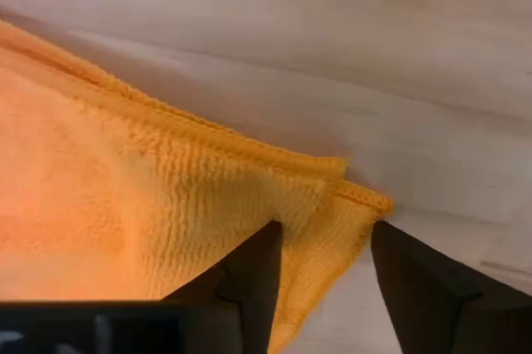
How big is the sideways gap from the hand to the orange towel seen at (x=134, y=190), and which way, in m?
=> Left by 0.066 m
